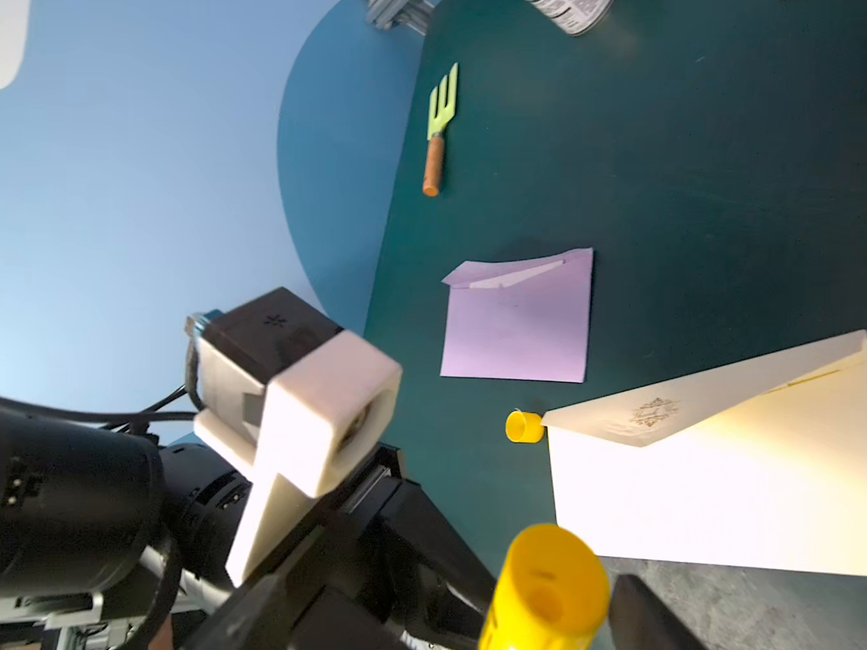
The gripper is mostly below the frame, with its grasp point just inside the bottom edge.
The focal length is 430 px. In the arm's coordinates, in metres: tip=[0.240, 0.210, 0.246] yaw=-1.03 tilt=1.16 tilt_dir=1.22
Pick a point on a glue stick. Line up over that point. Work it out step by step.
Glue stick: pixel (551, 594)
Going straight down, the gripper lands at: (503, 603)
Error right in the image ≈ 0.010 m
Error up in the image ≈ 0.002 m
Image right, in the arm's axes = (cos(yaw), sin(yaw)) = (cos(-1.03), sin(-1.03)) = (0.515, -0.857)
Image up, in the arm's axes = (-sin(yaw), cos(yaw)) = (0.857, 0.515)
Move = error right * image right + error up * image up = 0.010 * (0.515, -0.857) + 0.002 * (0.857, 0.515) = (0.007, -0.008) m
Goal = tip + move = (0.240, 0.210) + (0.007, -0.008) = (0.247, 0.202) m
Distance to move = sqrt(0.007^2 + (-0.008)^2) = 0.011 m
Lined up before moving (within 0.02 m)? 0.011 < 0.02, so yes
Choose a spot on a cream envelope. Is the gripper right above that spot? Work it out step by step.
Cream envelope: pixel (744, 462)
Going straight down, the gripper lands at: (503, 603)
Error right in the image ≈ -0.031 m, ignoring height (the point only appears right of the landing spot because of the viewpoint)
Error up in the image ≈ 0.048 m
Image right, in the arm's axes = (cos(yaw), sin(yaw)) = (cos(-1.03), sin(-1.03)) = (0.515, -0.857)
Image up, in the arm's axes = (-sin(yaw), cos(yaw)) = (0.857, 0.515)
Move = error right * image right + error up * image up = -0.031 * (0.515, -0.857) + 0.048 * (0.857, 0.515) = (0.025, 0.051) m
Goal = tip + move = (0.240, 0.210) + (0.025, 0.051) = (0.265, 0.261) m
Distance to move = sqrt(0.025^2 + 0.051^2) = 0.057 m
Lined up (within 0.02 m)? 0.057 >= 0.02, so no
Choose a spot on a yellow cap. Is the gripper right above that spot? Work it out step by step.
Yellow cap: pixel (525, 430)
Going straight down, the gripper lands at: (503, 603)
Error right in the image ≈ -0.190 m, ignoring height (the point only appears right of the landing spot because of the viewpoint)
Error up in the image ≈ 0.087 m
Image right, in the arm's axes = (cos(yaw), sin(yaw)) = (cos(-1.03), sin(-1.03)) = (0.515, -0.857)
Image up, in the arm's axes = (-sin(yaw), cos(yaw)) = (0.857, 0.515)
Move = error right * image right + error up * image up = -0.190 * (0.515, -0.857) + 0.087 * (0.857, 0.515) = (-0.023, 0.208) m
Goal = tip + move = (0.240, 0.210) + (-0.023, 0.208) = (0.217, 0.418) m
Distance to move = sqrt((-0.023)^2 + 0.208^2) = 0.209 m
Lined up (within 0.02 m)? 0.209 >= 0.02, so no
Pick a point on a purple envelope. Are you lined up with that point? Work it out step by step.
Purple envelope: pixel (517, 310)
Going straight down, the gripper lands at: (503, 603)
Error right in the image ≈ -0.206 m, ignoring height (the point only appears right of the landing spot because of the viewpoint)
Error up in the image ≈ 0.207 m
Image right, in the arm's axes = (cos(yaw), sin(yaw)) = (cos(-1.03), sin(-1.03)) = (0.515, -0.857)
Image up, in the arm's axes = (-sin(yaw), cos(yaw)) = (0.857, 0.515)
Move = error right * image right + error up * image up = -0.206 * (0.515, -0.857) + 0.207 * (0.857, 0.515) = (0.071, 0.283) m
Goal = tip + move = (0.240, 0.210) + (0.071, 0.283) = (0.311, 0.493) m
Distance to move = sqrt(0.071^2 + 0.283^2) = 0.292 m
Lined up (within 0.02 m)? 0.292 >= 0.02, so no
